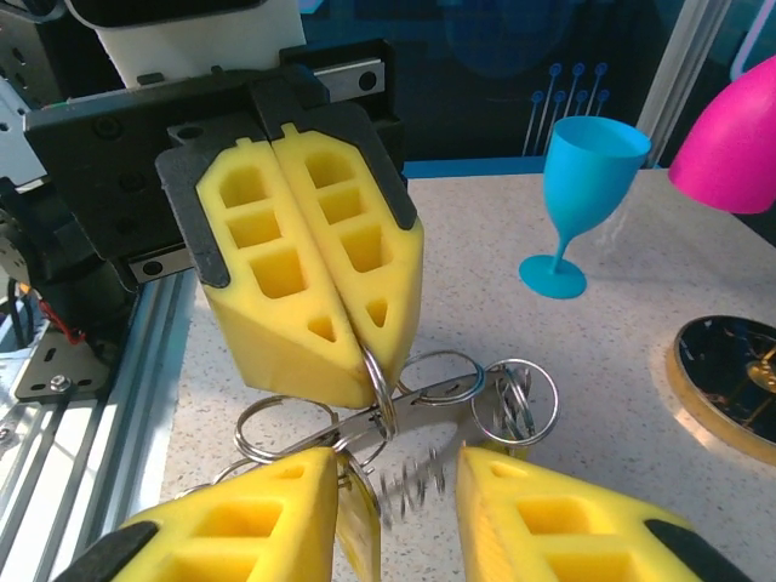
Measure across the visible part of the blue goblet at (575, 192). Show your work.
Physical span ≈ 18.2 cm
Edges: (532, 287), (610, 119)
Span in pixels = √((610 - 532)² + (287 - 119)²) = 185 px
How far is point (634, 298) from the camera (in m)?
0.511
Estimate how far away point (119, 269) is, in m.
0.147
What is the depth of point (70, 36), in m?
0.189
